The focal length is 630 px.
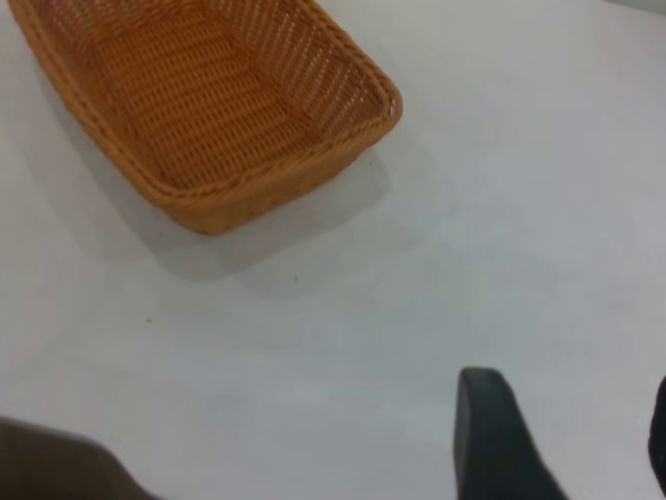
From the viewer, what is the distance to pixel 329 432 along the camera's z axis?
1.371 feet

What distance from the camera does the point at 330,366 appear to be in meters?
0.44

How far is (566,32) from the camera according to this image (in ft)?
2.09

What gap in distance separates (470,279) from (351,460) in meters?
0.17

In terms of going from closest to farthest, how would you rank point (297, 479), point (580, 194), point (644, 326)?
point (297, 479)
point (644, 326)
point (580, 194)

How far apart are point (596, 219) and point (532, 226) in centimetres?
5.7

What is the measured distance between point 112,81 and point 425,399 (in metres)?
0.36

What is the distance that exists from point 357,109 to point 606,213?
22.7 cm

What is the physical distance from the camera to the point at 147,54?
1.819ft

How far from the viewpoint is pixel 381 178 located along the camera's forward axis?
1.728 ft

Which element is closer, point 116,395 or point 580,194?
point 116,395

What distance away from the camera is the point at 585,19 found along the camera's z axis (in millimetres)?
649

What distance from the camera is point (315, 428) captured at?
41.9 centimetres

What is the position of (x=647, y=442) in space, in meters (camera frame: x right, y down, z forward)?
(0.218, 0.127, 0.434)

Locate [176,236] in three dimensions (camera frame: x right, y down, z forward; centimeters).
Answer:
(-11.5, -1.4, 48.2)

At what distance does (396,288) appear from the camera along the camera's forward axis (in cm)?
47.6

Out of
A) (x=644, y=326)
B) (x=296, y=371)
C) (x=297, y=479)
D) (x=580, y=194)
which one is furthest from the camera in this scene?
(x=580, y=194)

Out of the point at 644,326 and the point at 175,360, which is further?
the point at 644,326

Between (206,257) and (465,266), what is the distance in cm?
19.9

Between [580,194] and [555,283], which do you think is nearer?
[555,283]

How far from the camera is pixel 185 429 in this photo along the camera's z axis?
1.349 feet

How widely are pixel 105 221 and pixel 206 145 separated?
9.9cm

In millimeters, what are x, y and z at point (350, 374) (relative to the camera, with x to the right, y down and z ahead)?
(16, 83, 439)
